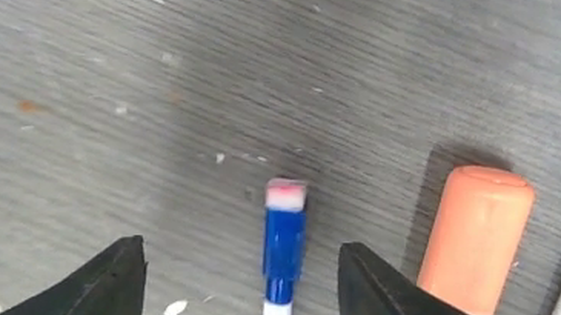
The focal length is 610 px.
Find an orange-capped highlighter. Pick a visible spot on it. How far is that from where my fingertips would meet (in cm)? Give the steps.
Where the fingertips would meet: at (239, 253), depth ≈ 14.9 cm
Orange-capped highlighter: at (487, 203), depth ≈ 16.4 cm
Forward = object depth - fingertip depth = 16.4 - 14.9 = 1.5 cm
Right of the fingertips ≈ 6.7 cm
Down from the fingertips ≈ -1.2 cm
Total distance = sqrt(forward^2 + right^2 + down^2) = sqrt(1.5^2 + 6.7^2 + (-1.2)^2) = 7.0 cm
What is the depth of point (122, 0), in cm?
18.0
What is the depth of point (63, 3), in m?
0.183
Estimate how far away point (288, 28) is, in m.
0.175
